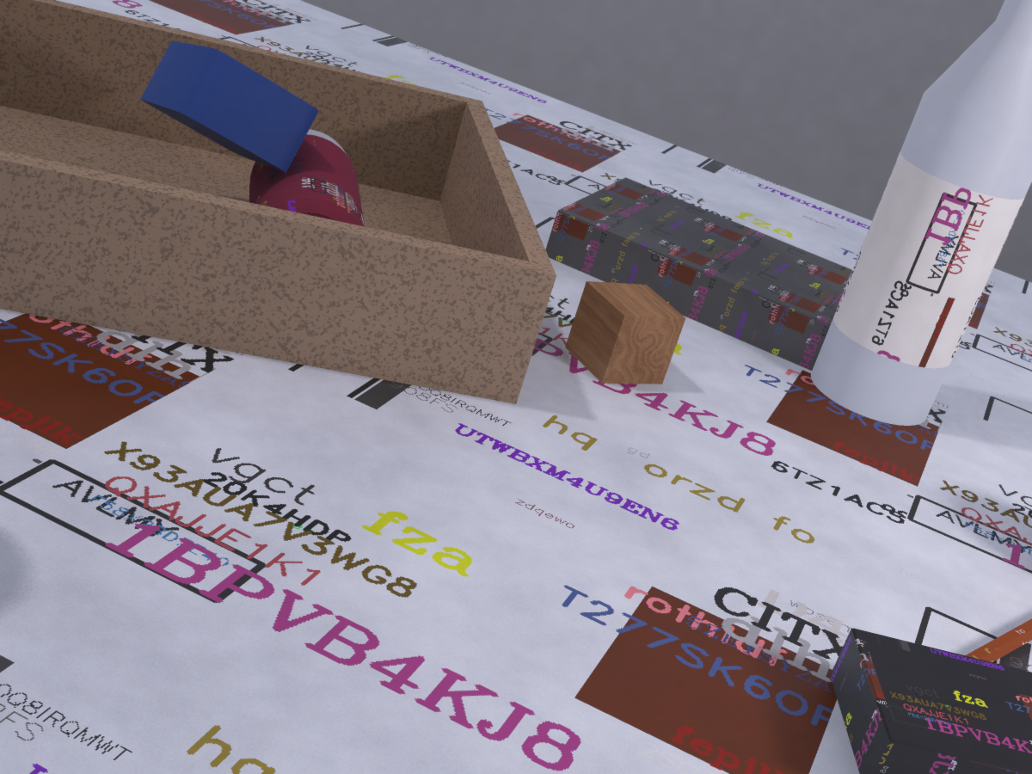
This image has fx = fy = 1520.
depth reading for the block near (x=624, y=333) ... 33.2 inches
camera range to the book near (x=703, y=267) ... 38.7 inches
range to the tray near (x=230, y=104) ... 31.5 inches
